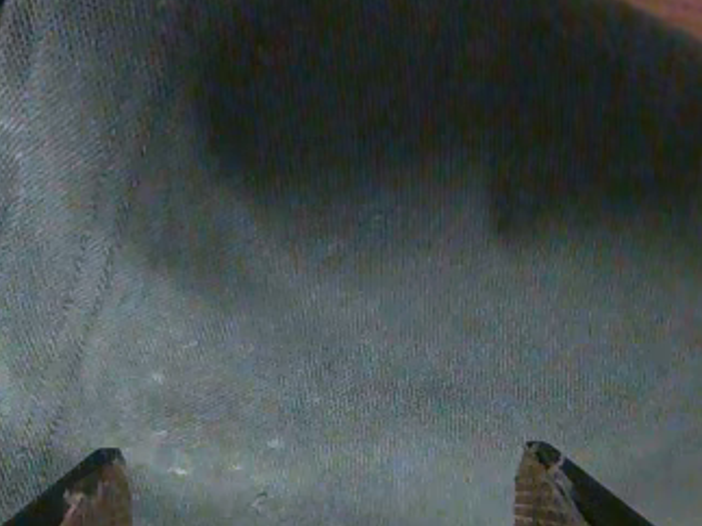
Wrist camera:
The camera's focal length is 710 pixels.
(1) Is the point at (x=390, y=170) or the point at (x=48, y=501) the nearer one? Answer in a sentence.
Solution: That would be the point at (x=48, y=501).
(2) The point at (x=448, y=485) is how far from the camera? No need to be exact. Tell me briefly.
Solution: Roughly 8 inches.
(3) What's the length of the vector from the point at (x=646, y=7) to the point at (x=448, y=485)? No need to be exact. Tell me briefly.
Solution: About 5 inches, straight-line.
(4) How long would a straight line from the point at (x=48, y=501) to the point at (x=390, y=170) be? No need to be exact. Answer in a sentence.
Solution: It's about 4 inches.
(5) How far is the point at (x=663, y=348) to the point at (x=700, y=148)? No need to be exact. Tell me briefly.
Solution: 2 inches
